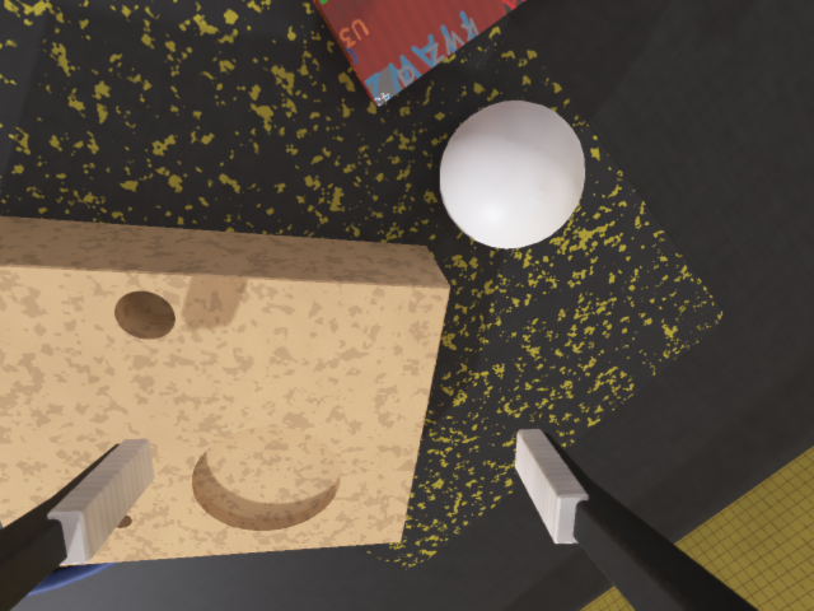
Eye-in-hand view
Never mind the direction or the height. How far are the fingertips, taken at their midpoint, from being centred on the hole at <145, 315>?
approximately 5.9 cm
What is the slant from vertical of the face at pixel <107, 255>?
approximately 0 deg
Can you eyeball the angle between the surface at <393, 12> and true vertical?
approximately 81 deg
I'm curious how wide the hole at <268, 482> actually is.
approximately 5.0 cm
